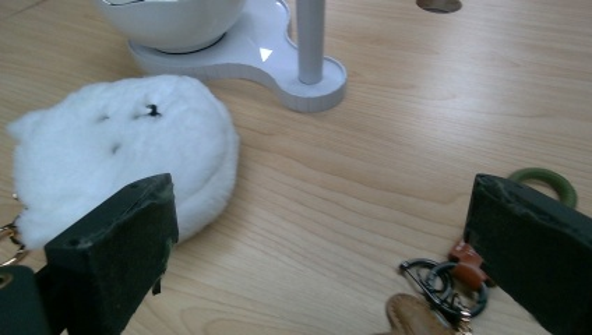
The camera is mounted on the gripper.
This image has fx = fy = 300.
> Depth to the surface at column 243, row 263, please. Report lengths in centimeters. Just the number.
16.7
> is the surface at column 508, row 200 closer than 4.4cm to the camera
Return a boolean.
False
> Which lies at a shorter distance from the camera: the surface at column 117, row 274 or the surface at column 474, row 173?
surface at column 117, row 274
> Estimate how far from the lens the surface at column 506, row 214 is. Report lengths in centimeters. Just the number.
7.2
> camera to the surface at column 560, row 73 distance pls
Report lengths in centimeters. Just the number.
25.6
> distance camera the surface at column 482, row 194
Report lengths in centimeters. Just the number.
7.9
